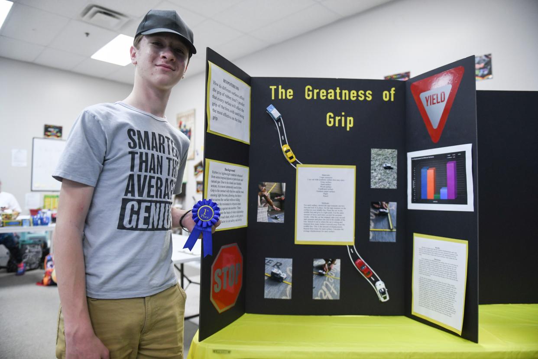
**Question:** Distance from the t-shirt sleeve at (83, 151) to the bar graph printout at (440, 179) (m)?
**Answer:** around 1.208 m

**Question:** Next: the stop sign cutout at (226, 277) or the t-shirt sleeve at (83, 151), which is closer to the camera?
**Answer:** the t-shirt sleeve

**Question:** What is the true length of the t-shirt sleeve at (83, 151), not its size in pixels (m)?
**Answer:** around 0.185 m

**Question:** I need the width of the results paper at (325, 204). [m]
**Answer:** around 0.236 m

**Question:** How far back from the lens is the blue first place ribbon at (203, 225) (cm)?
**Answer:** around 117.5 cm

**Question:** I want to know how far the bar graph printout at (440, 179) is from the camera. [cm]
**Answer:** around 143.9 cm

